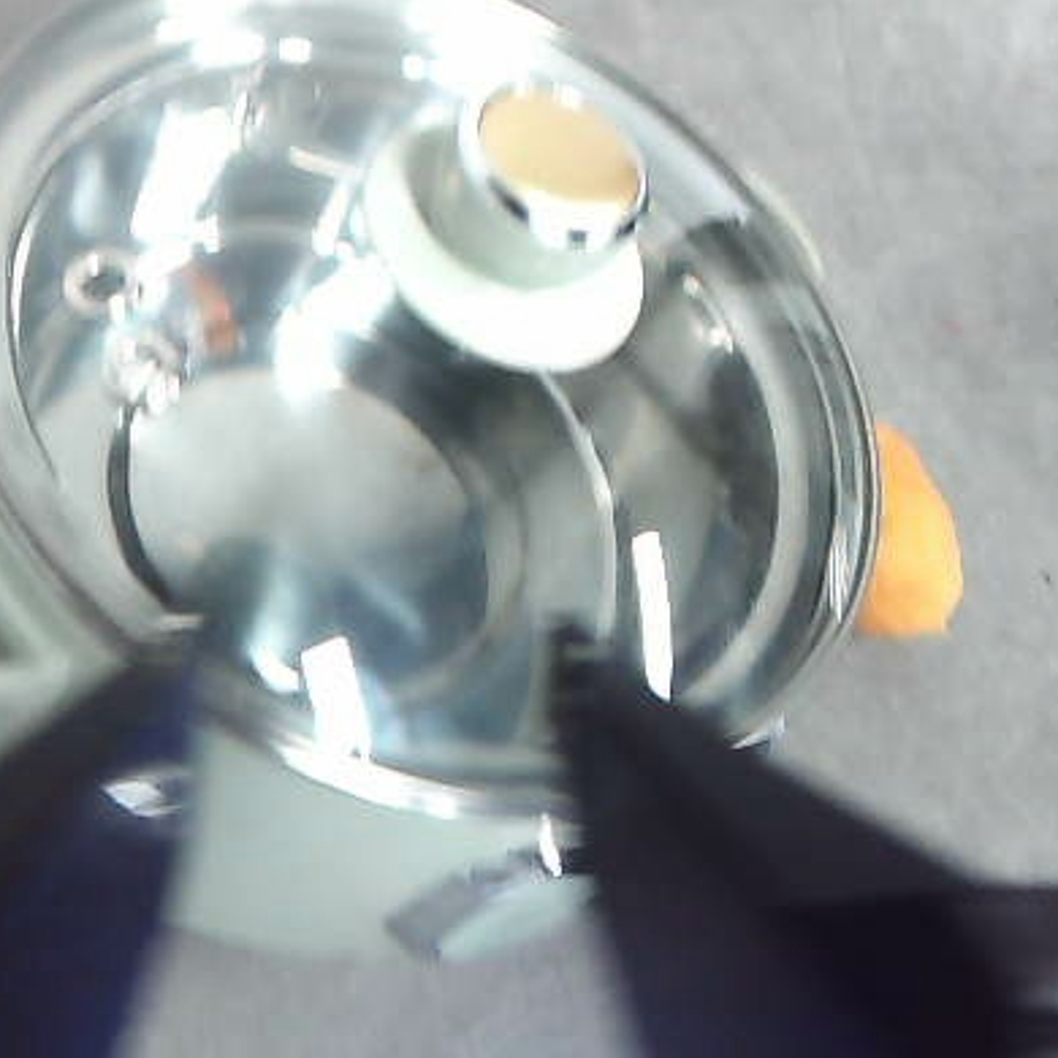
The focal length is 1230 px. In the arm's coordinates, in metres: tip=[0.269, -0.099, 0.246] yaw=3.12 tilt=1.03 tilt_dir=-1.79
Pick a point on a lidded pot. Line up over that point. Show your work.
Lidded pot: pixel (302, 842)
Where the gripper would land: (77, 1055)
Offset right in the image ~ 0.029 m
Offset up in the image ~ 0.025 m
Image right, in the arm's axes = (cos(yaw), sin(yaw)) = (cos(3.12), sin(3.12)) = (-1.000, 0.022)
Image up, in the arm's axes = (-sin(yaw), cos(yaw)) = (-0.022, -1.000)
Move = offset right * image right + offset up * image up = 0.029 * (-1.000, 0.022) + 0.025 * (-0.022, -1.000) = (-0.030, -0.024) m
New position = tip + move = (0.269, -0.099) + (-0.030, -0.024) = (0.239, -0.123) m
Distance to move = sqrt((-0.030)**2 + (-0.024)**2) = 0.038 m
Lined up before the move (within 0.02 m)? 0.038 >= 0.02, so no
